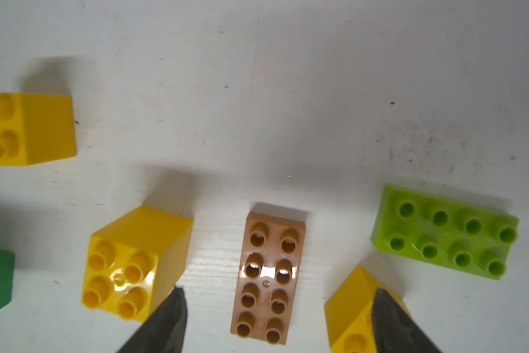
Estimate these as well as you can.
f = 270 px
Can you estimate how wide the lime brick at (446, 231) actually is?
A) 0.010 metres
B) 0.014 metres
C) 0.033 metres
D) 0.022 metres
C) 0.033 metres
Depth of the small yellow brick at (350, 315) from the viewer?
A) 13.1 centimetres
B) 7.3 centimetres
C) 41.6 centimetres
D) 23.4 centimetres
A) 13.1 centimetres
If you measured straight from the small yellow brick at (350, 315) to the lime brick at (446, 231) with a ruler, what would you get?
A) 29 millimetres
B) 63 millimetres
B) 63 millimetres
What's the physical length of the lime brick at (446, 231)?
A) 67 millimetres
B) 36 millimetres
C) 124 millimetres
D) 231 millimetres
A) 67 millimetres
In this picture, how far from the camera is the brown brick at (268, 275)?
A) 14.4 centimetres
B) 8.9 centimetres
A) 14.4 centimetres
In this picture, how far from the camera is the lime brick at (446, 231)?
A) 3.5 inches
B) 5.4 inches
B) 5.4 inches
